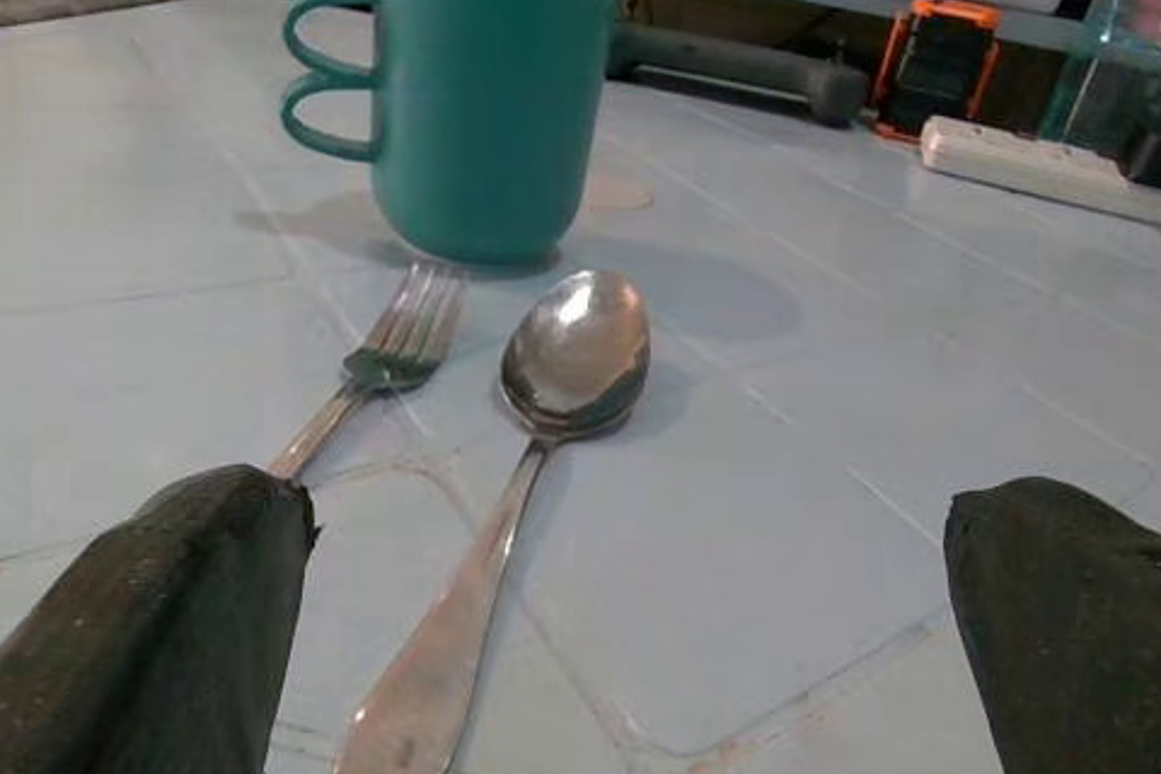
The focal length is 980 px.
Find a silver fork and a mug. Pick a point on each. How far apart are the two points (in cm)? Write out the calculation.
Silver fork: at (405, 349), depth ~ 27.2 cm
Mug: at (484, 78), depth ~ 29.6 cm
Gap across the image ~ 8.8 cm
Depth gap = 29.6 - 27.2 = 2.4 cm
Distance = sqrt(gap across the image**2 + depth gap**2) = sqrt(8.8**2 + 2.4**2) = 9.1 cm
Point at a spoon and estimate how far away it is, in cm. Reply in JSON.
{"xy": [576, 356], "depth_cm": 26.2}
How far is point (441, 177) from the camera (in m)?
0.317
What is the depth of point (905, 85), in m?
0.638
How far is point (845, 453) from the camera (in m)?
0.273
